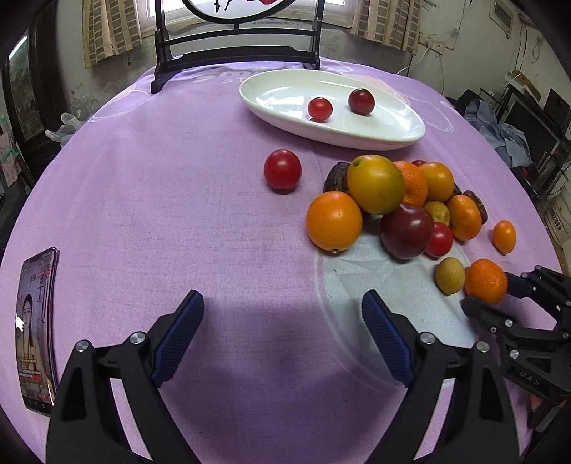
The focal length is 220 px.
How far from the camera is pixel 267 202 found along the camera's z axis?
171 mm

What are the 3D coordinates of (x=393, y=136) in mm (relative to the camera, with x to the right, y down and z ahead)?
(146, -130, 241)

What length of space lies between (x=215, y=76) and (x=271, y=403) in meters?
0.50

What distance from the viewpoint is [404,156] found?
0.753 ft

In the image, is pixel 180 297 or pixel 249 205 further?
pixel 249 205

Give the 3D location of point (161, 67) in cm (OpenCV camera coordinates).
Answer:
(-26.6, -36.9, 32.1)

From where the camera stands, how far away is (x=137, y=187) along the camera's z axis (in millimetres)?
170

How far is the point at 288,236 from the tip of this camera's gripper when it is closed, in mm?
42

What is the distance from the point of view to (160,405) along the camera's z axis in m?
0.04

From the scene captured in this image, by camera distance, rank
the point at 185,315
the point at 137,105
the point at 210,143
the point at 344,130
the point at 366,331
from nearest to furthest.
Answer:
the point at 185,315 < the point at 366,331 < the point at 344,130 < the point at 210,143 < the point at 137,105

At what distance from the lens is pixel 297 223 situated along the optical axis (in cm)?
16.1

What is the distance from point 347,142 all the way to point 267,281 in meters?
0.15

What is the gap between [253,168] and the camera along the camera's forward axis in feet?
0.63

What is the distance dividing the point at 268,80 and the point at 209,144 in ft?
0.57

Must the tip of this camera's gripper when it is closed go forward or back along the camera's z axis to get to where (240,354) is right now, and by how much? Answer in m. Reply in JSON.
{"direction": "back", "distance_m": 0.022}

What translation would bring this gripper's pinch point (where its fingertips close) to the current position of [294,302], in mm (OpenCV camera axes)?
(8, 6, -2)

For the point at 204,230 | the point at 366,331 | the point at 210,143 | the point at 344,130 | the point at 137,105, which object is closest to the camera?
the point at 366,331

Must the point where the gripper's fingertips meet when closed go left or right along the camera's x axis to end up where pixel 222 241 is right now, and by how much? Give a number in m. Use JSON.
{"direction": "left", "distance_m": 0.041}

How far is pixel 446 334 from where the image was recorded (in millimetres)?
115

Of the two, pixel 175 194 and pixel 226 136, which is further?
pixel 226 136

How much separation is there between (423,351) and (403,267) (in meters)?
0.09

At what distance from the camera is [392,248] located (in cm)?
13.8

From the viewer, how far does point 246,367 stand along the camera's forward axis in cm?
10.5

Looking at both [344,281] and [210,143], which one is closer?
[344,281]

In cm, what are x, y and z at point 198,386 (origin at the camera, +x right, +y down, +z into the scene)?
(-4.7, 8.5, 9.5)

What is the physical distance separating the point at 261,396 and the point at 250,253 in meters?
0.09

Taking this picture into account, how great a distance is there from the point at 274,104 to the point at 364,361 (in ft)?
0.98
